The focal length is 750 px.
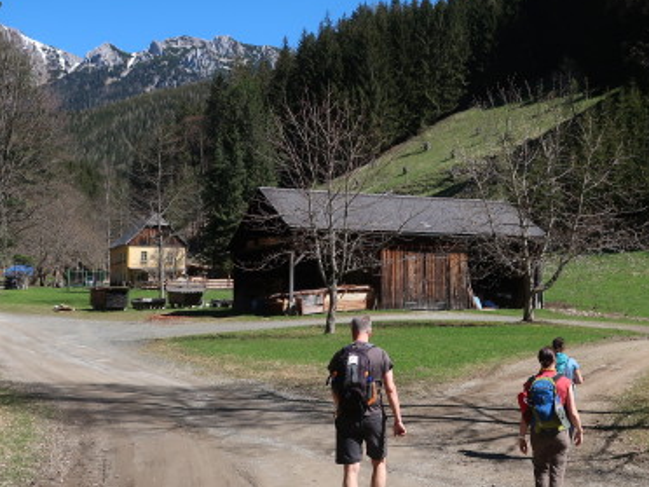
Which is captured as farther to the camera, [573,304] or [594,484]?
[573,304]

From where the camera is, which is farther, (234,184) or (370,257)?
(234,184)

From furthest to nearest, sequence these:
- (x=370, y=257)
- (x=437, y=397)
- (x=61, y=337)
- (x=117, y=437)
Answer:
(x=370, y=257) > (x=61, y=337) > (x=437, y=397) > (x=117, y=437)

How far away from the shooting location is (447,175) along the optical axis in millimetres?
74603

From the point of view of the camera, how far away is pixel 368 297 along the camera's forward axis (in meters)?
36.7

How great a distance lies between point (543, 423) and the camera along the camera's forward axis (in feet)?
22.8

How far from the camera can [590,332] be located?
25171mm

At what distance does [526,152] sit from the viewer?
29.9 meters

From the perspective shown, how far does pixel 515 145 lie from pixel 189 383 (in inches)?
785

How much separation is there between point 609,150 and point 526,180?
28877mm

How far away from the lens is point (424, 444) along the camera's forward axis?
10.7 m

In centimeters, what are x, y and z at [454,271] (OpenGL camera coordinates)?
(675, -145, -3816)

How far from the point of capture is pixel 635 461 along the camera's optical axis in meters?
9.54

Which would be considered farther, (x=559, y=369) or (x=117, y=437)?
(x=117, y=437)

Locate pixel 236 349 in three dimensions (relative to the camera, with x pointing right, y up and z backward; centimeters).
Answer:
(-254, -313, -2213)

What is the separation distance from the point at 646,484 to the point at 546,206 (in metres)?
24.4

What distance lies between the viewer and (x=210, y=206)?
75.1 metres

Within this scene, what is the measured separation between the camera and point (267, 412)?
13160mm

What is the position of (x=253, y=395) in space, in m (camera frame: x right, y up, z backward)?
(-1.39, -3.05, -15.09)

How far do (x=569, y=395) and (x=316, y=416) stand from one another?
646 cm

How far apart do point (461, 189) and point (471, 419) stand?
187ft

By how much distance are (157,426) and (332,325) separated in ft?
46.7

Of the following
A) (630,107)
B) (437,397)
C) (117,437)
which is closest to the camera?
(117,437)
